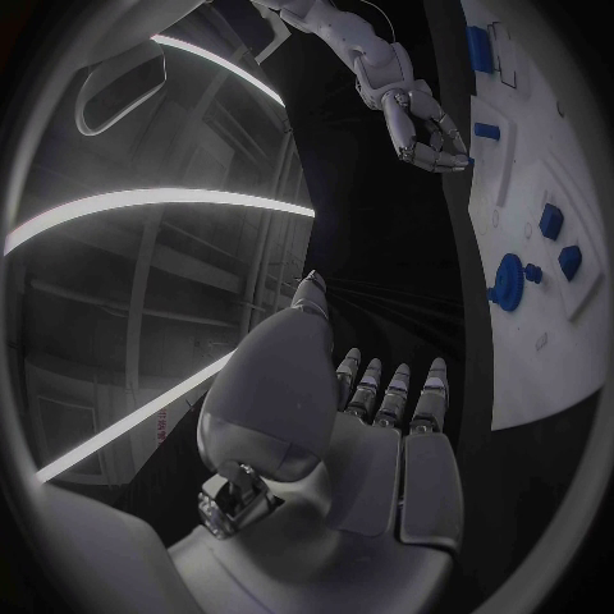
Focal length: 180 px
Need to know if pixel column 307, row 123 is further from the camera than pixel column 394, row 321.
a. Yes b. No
a
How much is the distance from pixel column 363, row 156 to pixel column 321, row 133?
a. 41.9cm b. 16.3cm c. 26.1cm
a
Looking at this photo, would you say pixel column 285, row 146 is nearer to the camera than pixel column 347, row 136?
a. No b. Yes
a
